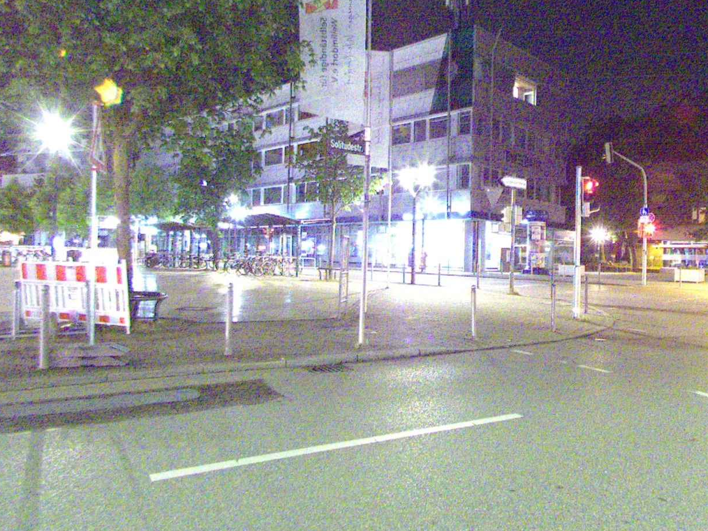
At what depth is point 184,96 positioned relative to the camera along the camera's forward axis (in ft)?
31.2

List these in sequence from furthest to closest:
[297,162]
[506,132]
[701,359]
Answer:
[506,132], [297,162], [701,359]

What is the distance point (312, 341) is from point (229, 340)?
1.16 metres

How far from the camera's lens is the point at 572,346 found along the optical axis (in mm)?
8611

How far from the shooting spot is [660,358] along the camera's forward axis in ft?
24.8

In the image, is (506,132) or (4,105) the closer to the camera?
(4,105)

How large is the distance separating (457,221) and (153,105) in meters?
35.9

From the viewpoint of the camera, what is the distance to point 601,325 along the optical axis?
36.8 feet

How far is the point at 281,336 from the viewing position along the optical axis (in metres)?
8.85

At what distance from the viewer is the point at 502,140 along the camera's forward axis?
3981 centimetres

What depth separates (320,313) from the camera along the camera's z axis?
11651mm

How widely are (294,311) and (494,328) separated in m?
4.18

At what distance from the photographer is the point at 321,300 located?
13.9m

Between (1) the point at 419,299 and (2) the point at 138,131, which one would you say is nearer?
(2) the point at 138,131

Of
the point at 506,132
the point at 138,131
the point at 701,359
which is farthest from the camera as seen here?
the point at 506,132

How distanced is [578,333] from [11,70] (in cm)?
987

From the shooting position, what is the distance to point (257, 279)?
2079 cm

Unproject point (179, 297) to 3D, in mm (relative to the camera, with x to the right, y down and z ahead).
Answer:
(-4263, 738, 14653)

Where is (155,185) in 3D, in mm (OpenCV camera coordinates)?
(-12915, -5033, 38839)

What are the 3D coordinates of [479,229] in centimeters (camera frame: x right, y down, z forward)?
(885, -244, 3936)

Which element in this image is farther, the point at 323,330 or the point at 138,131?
the point at 138,131

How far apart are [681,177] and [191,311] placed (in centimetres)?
4667

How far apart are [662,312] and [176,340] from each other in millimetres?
11610
